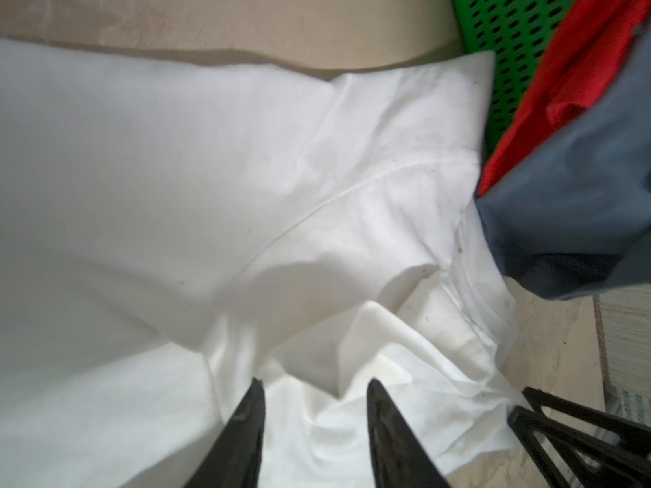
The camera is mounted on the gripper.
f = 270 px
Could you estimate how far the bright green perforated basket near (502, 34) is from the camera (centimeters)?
20.3 centimeters.
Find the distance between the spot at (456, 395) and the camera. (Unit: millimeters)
188 millimeters.
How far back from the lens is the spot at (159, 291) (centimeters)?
11.9 centimeters.
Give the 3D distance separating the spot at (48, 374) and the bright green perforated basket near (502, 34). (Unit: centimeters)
32.1 centimeters.
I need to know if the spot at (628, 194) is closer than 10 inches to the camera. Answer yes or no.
Yes.
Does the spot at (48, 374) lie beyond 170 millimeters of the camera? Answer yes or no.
No.
